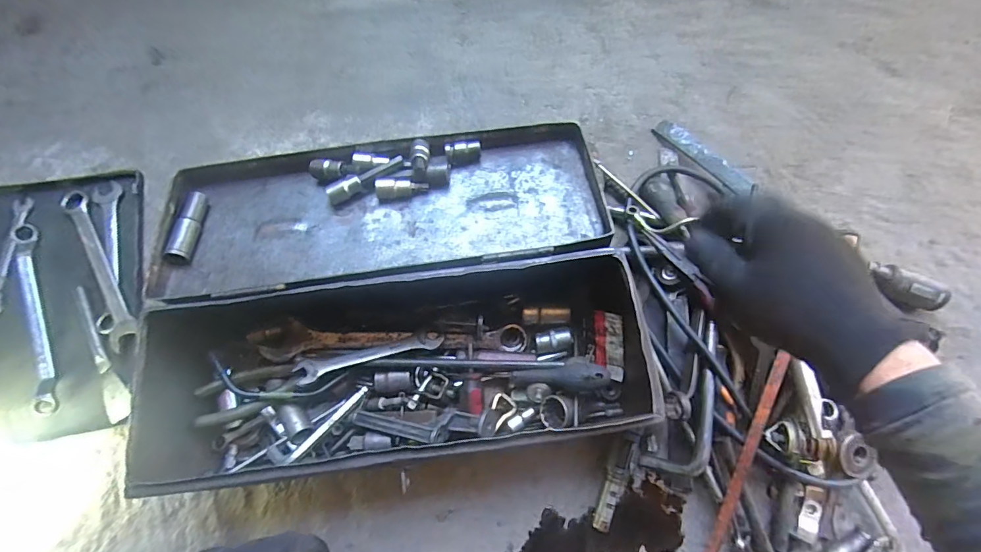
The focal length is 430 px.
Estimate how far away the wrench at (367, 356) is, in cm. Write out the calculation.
Opposite edges: (298, 380), (444, 339)
Actual size parallel to the image plane ≈ 15.8 cm
Size in the image = √((444 - 298)² + (380 - 339)²) = 152 px
Depth = focal length × actual size / size in the image = 430 × 15.8 / 152 = 44.7 cm
